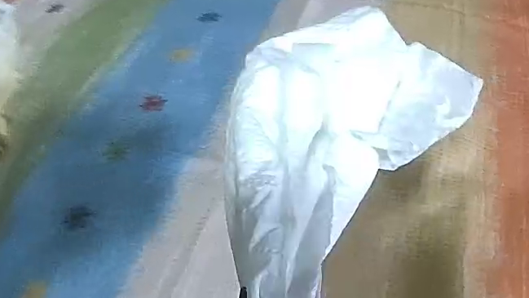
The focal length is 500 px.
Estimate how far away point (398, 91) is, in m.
0.15
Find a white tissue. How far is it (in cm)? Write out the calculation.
Pixel: (334, 102)
Opposite edges: (234, 89), (363, 195)
Size in pixels = sqrt((363 - 234)^2 + (195 - 89)^2) = 167 px
Physical size ≈ 4.8 cm
Depth = focal length * physical size / size in pixels = 500 * 4.8 / 167 = 14.4 cm
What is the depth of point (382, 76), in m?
0.15
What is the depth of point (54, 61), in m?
0.44
